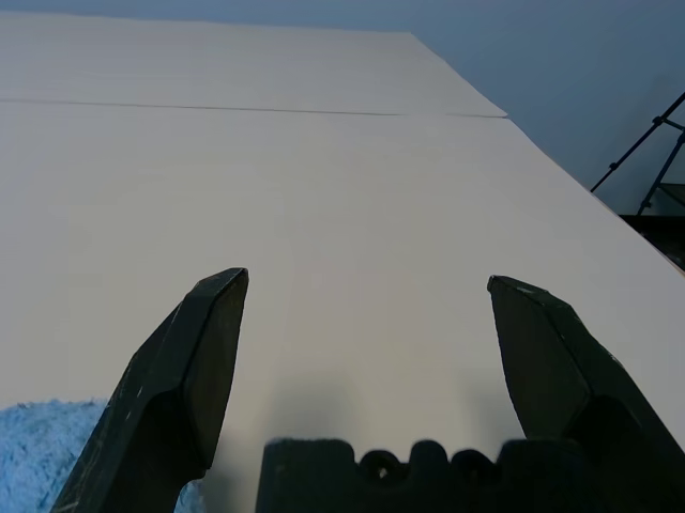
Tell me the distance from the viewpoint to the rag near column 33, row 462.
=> That's 9.9 cm.
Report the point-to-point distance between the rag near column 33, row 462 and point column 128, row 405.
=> Approximately 5.6 cm.
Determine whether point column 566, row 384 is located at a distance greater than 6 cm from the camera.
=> yes
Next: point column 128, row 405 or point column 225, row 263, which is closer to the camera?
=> Point column 128, row 405.
